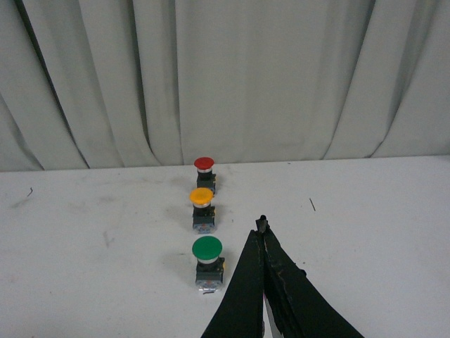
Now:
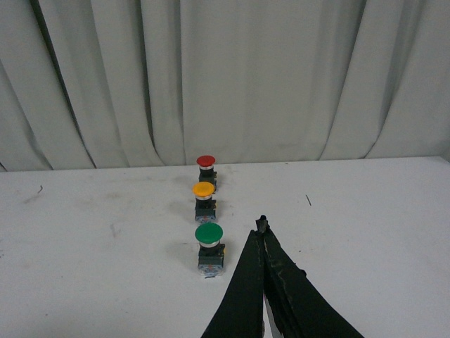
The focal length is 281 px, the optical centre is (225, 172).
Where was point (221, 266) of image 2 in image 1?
[220, 281]
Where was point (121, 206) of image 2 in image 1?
[115, 211]
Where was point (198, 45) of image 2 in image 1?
[195, 39]
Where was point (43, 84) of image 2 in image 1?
[29, 82]
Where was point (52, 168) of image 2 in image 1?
[43, 169]
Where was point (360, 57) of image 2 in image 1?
[370, 51]
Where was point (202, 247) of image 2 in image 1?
[199, 263]
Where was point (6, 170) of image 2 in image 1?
out of view
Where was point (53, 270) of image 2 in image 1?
[42, 285]
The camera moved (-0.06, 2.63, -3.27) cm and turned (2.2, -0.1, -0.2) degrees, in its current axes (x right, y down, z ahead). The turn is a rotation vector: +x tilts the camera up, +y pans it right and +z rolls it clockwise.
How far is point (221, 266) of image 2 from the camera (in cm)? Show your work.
In image 1: (220, 281)
Lens distortion: small
With the camera's turn undone = (220, 281) rotated by (-2.2, 0.1, 0.2) degrees = (220, 294)
Shift in y = 294 − 266 = 28 px
Pixels from centre = 294 − 172 = 122 px
Depth = (focal length × move down − pixels from centre × move ahead) / shift = (281 × 2.63 − 122 × (-3.27)) / 28 = (739.03 − (-398.94)) / 28 = 1137.97 / 28 = 40.6 cm
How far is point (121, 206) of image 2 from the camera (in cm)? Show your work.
In image 1: (115, 211)
Lens distortion: small
With the camera's turn undone = (115, 211) rotated by (-2.2, 0.1, 0.2) degrees = (115, 222)
Shift in y = 222 − 206 = 16 px
Pixels from centre = 222 − 172 = 50 px
Depth = (focal length × move down − pixels from centre × move ahead) / shift = (281 × 2.63 − 50 × (-3.27)) / 16 = (739.03 − (-163.5)) / 16 = 902.53 / 16 = 56.4 cm
